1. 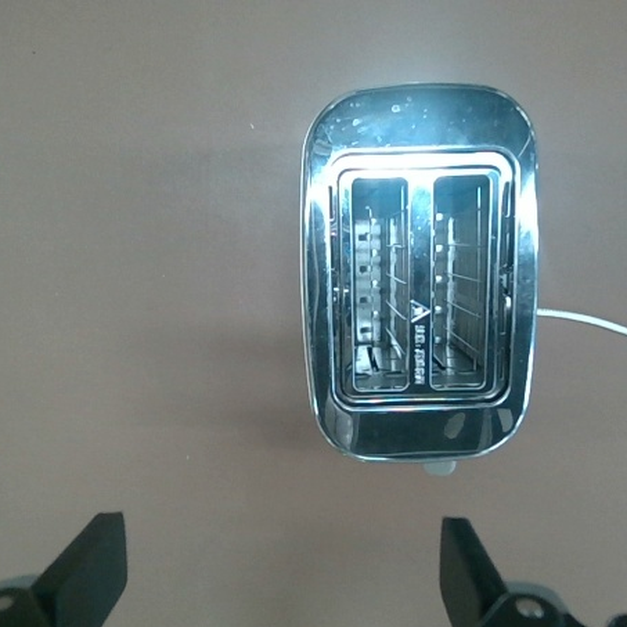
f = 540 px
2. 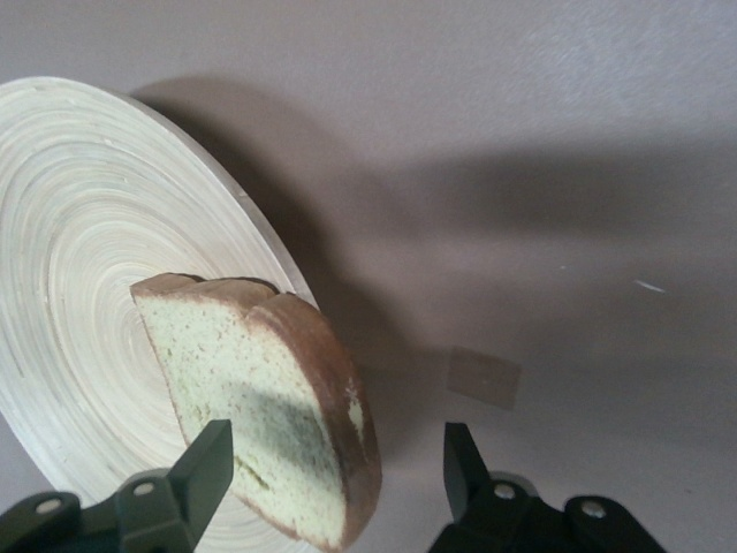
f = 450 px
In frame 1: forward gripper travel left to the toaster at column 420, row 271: 198 mm
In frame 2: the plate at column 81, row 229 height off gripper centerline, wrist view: 77 mm up
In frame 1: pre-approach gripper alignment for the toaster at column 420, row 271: 76 mm to the right / 78 mm up
